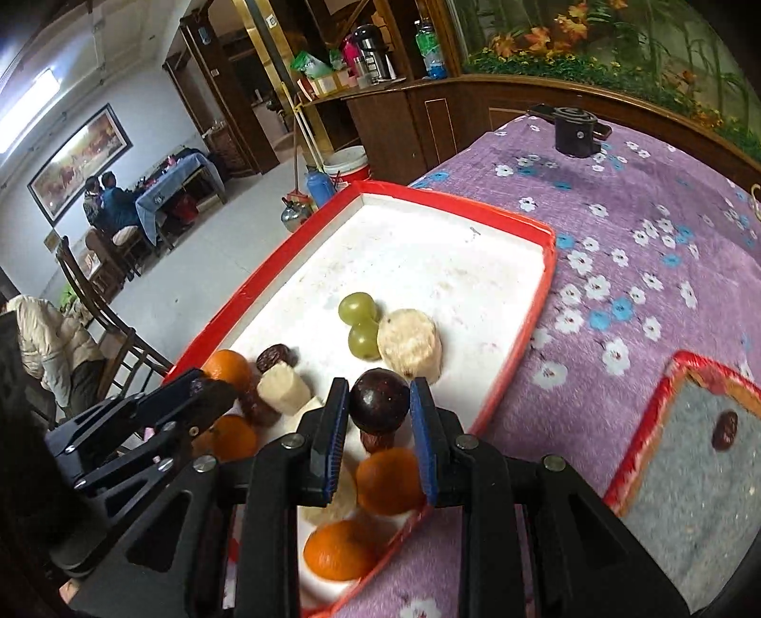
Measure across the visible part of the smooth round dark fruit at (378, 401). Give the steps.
Actual span ≈ 2.8 cm
Opposite edges: (368, 433), (389, 370)
Span in pixels = √((389 − 368)² + (433 − 370)²) = 66 px
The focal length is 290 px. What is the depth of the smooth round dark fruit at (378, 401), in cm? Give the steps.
Distance from the camera = focal length × actual span / span in pixels = 290 × 2.8 / 66 = 12.3 cm
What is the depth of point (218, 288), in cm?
178.4
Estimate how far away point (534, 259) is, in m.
0.20
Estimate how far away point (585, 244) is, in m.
0.20
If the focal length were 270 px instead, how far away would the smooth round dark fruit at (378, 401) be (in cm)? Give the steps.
Distance from the camera = focal length × actual span / span in pixels = 270 × 2.8 / 66 = 11.5 cm
